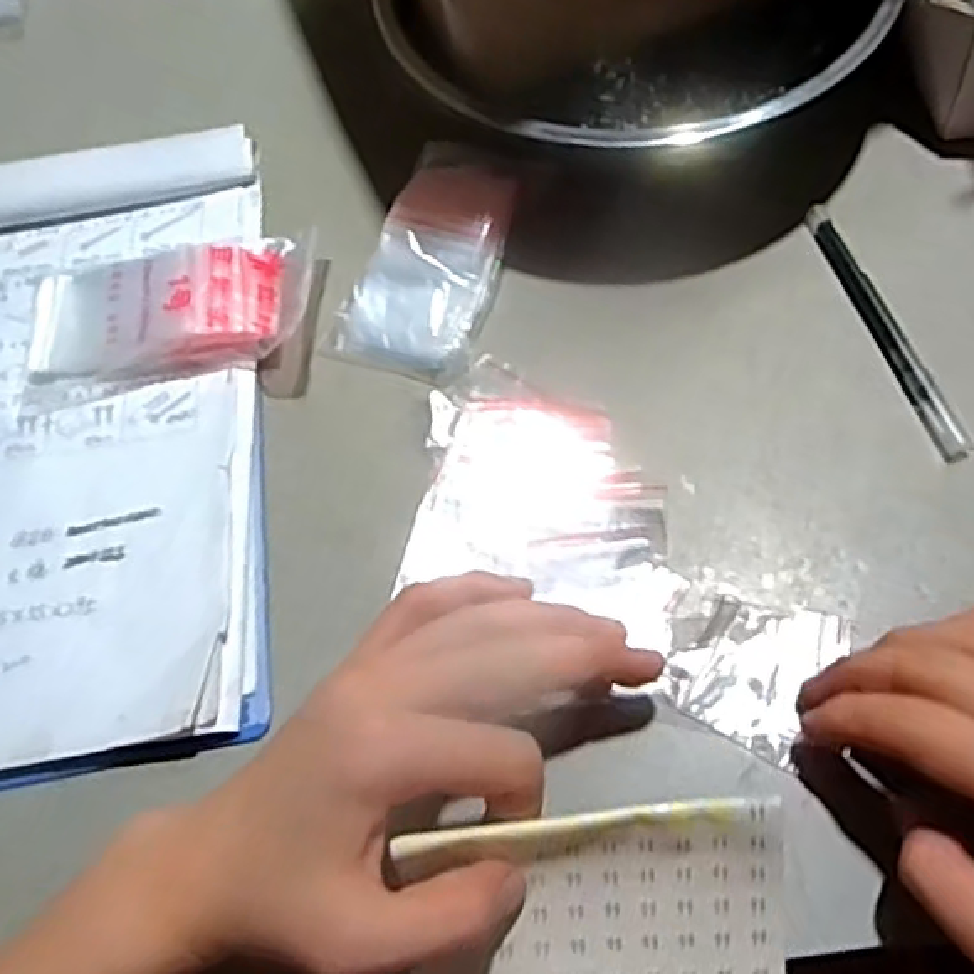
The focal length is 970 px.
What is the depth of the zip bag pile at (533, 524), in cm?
40.2
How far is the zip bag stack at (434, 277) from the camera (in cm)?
46.2
